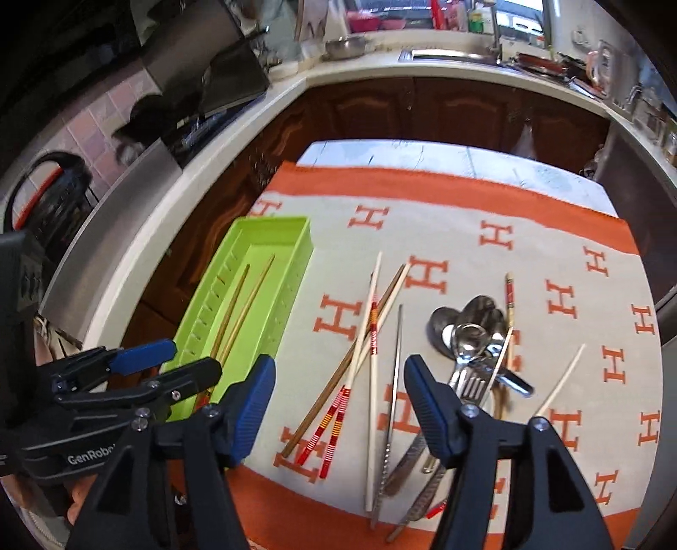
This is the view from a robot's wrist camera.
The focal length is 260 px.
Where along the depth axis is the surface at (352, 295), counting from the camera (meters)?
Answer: 0.286 meters
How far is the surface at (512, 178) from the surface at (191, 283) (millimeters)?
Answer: 596 millimeters
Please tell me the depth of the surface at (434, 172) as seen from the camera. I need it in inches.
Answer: 14.5 inches
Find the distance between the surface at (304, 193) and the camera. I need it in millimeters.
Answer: 402 millimeters
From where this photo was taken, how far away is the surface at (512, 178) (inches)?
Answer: 13.4 inches
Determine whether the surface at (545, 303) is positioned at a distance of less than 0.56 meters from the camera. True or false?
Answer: true
